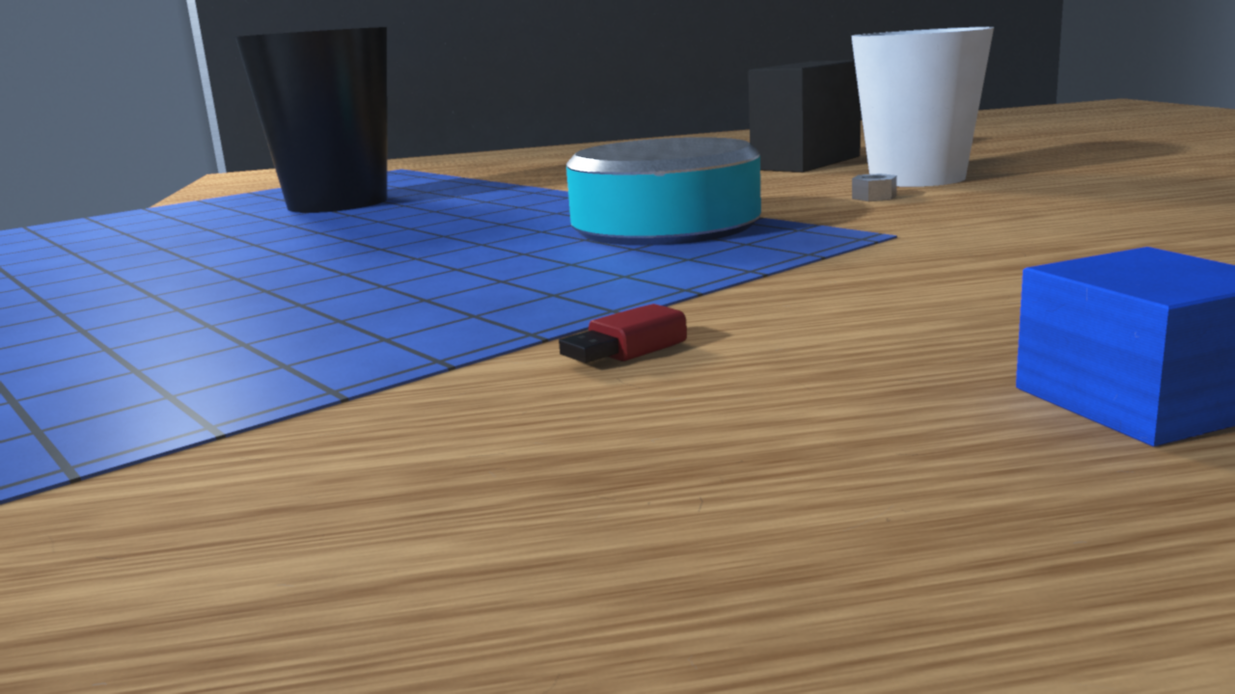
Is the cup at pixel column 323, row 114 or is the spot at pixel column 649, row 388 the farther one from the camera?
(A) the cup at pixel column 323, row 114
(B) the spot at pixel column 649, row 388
(A)

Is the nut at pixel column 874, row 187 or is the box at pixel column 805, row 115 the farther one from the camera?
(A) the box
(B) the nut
(A)

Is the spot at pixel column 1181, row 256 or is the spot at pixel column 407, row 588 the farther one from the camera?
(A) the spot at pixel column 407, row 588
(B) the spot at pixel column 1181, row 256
(B)

